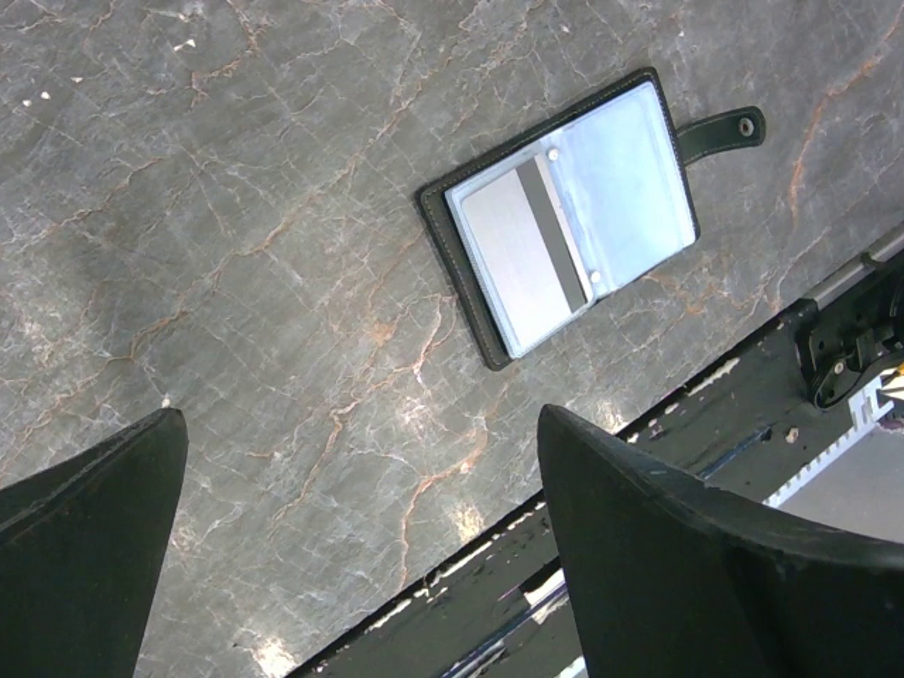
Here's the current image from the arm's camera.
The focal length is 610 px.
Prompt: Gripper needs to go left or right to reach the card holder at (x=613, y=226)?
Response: right

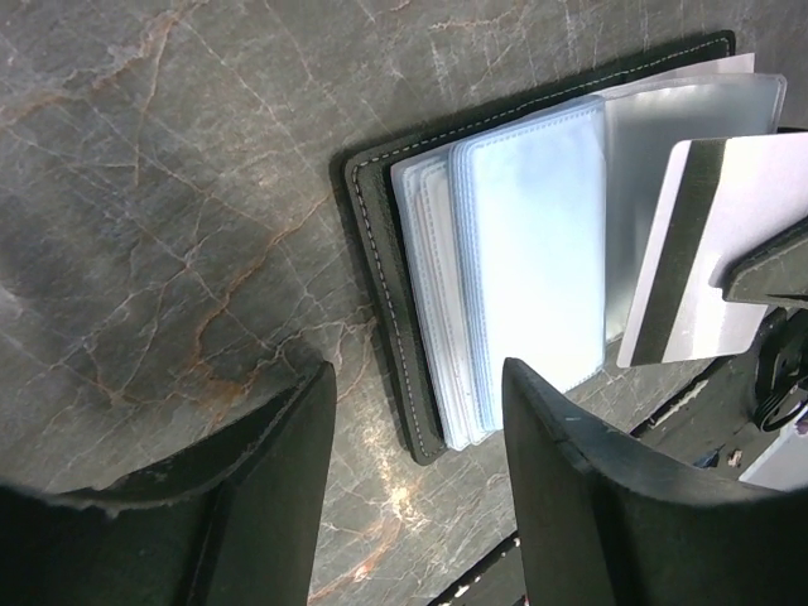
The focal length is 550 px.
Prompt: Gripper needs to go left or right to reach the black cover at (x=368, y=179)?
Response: left

